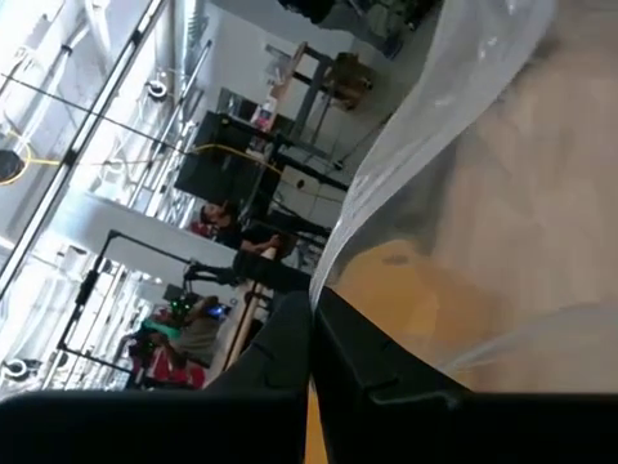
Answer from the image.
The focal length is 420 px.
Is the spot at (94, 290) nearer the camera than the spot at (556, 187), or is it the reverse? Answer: The spot at (556, 187)
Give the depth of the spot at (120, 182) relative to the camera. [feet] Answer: 13.0 feet
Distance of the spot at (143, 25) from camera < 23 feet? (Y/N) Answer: Y
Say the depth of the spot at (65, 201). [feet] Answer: 11.7 feet
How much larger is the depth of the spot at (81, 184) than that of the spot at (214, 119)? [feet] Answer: 3.3 feet
